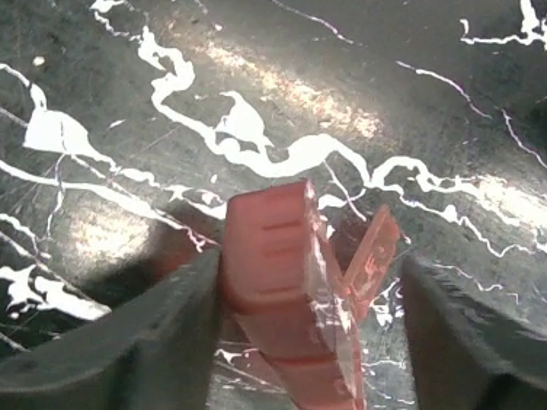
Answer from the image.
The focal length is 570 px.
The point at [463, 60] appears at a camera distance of 25 centimeters.
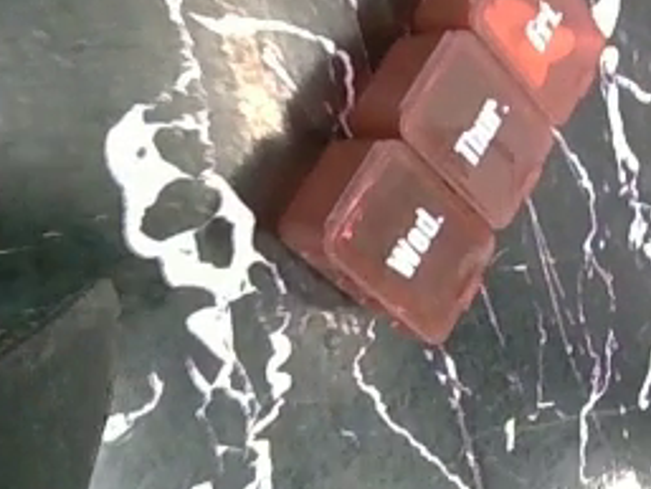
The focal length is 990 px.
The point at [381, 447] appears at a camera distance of 23 centimeters.
